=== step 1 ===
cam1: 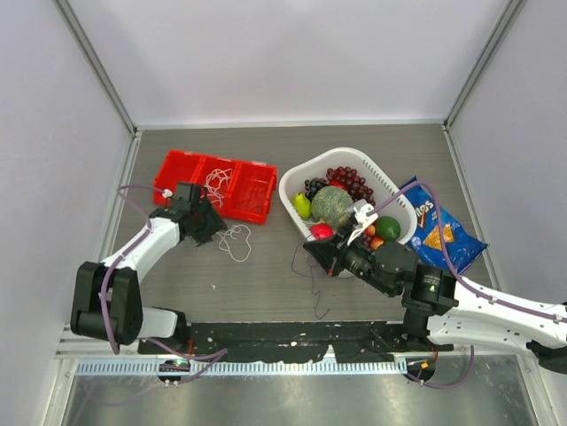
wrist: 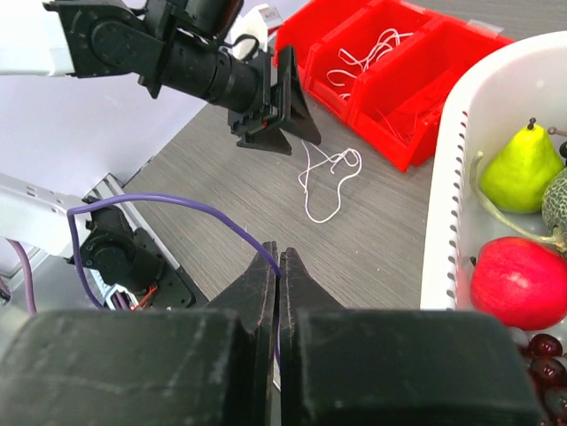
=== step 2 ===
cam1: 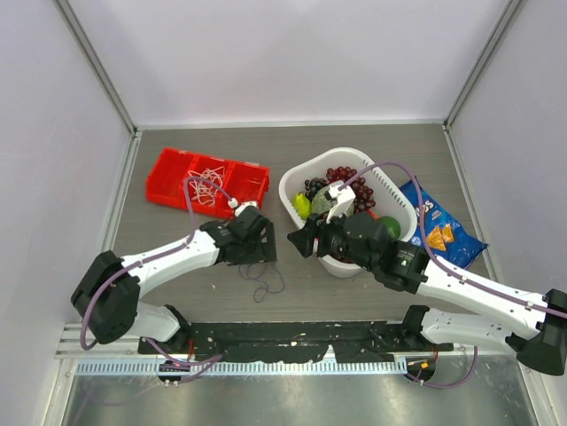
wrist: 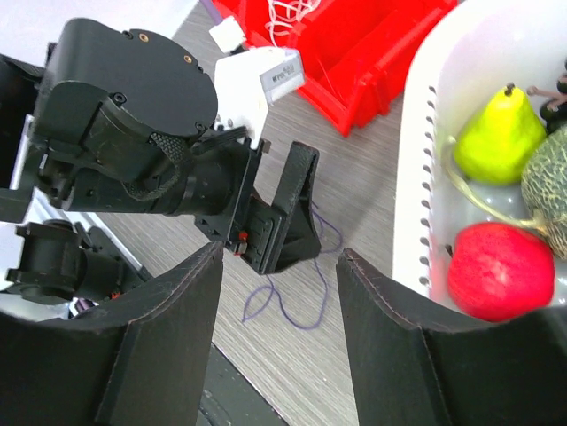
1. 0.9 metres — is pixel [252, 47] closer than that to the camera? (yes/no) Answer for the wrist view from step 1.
yes
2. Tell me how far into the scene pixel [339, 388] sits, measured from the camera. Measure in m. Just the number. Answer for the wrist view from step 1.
0.030
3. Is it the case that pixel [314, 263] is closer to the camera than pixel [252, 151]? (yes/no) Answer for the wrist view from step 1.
yes
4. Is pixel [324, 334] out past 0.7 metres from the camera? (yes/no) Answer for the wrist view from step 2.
no
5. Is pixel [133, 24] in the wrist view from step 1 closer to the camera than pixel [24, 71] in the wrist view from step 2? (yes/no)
no
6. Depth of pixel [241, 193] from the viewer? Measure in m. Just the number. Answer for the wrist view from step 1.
0.541
